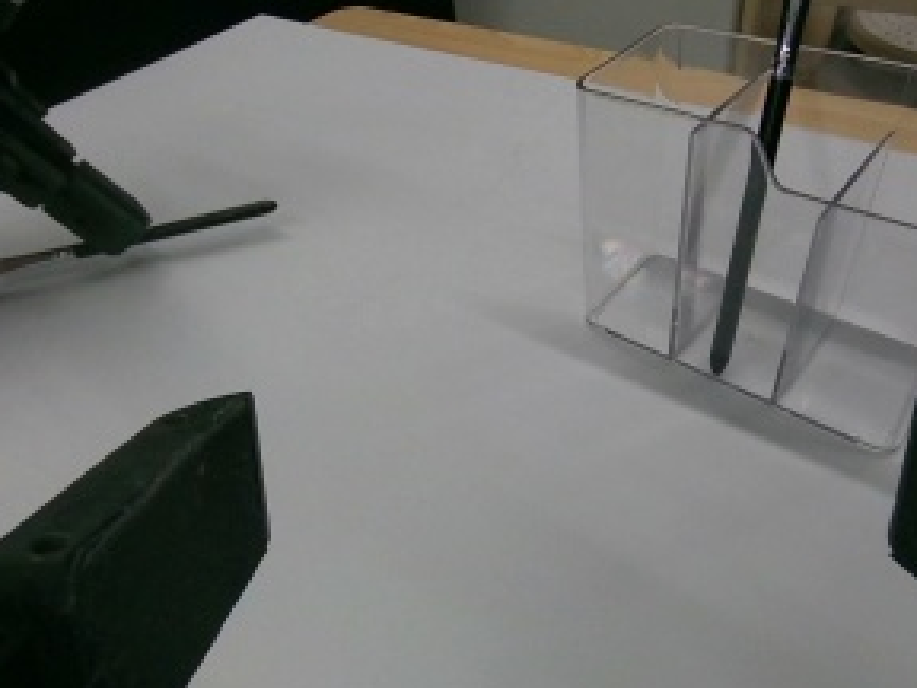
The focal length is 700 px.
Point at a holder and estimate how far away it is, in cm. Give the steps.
Position in the image: (896, 183)
Endpoints: (705, 373), (845, 55)
Size in the image = sqrt((845 - 705)^2 + (373 - 55)^2) = 347 px
Physical size: about 11.3 cm
Distance = focal length * physical size / size in the image = 700 * 11.3 / 347 = 22.8 cm
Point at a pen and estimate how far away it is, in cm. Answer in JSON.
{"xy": [727, 332], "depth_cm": 23.9}
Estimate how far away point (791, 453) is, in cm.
23.3
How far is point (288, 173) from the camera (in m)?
0.41
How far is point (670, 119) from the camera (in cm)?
20.1
